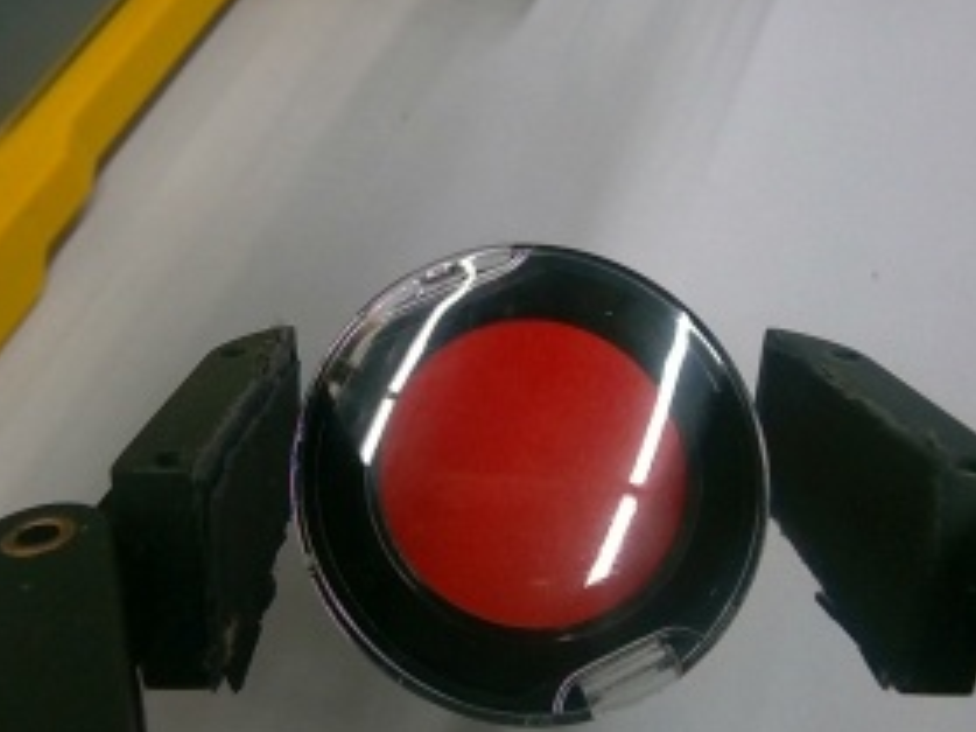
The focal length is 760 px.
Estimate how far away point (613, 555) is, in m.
0.082
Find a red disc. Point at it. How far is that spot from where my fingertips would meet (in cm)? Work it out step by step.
Where the fingertips would meet: pixel (526, 383), depth ≈ 11.4 cm
Red disc: pixel (529, 457), depth ≈ 8.5 cm
Ahead = object depth − fingertip depth = 8.5 − 11.4 = -2.9 cm
Right of the fingertips ≈ -0.2 cm
Down from the fingertips ≈ 0.6 cm
Straight-line distance = √(ahead² + right² + down²) = √((-2.9)² + (-0.2)² + 0.6²) = 3.0 cm
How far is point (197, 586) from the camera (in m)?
0.068
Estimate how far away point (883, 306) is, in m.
0.184
